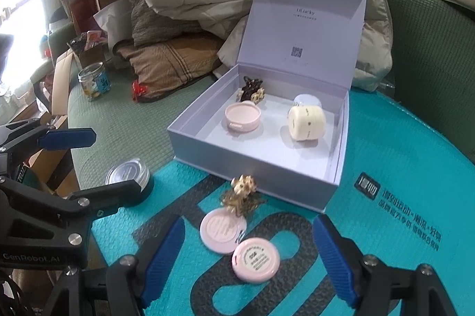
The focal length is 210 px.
For the pink compact near 243,116, the width is 5.8 centimeters.
The depth of the pink compact near 243,116 is 33.4 centimeters.
The open lilac gift box near 250,168 lies at a distance from the flowered hair clip near 243,194 of about 3.6 centimeters.
